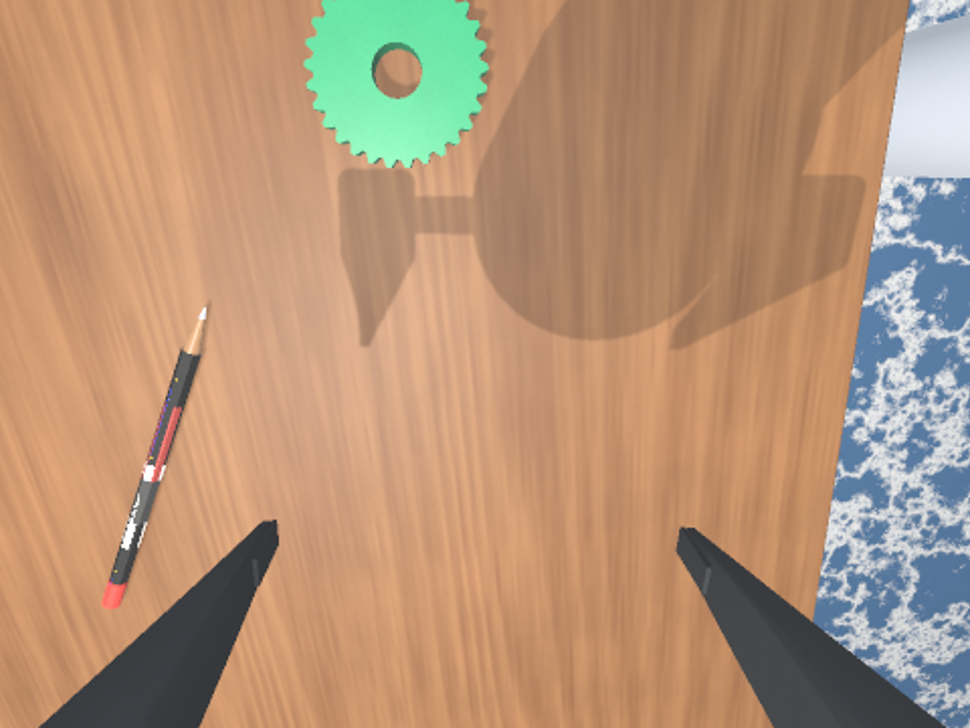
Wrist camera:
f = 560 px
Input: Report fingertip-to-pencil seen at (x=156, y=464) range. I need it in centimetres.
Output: 14.5 cm away.
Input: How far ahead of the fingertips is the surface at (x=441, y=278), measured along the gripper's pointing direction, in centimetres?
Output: 7.9 cm forward.
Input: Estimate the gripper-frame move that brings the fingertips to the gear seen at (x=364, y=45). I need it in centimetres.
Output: 3.4 cm to the left, 12.9 cm up and 6.6 cm forward.
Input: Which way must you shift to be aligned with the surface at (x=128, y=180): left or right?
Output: Left, judging by the image.
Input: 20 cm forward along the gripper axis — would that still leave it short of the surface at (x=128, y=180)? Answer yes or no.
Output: no
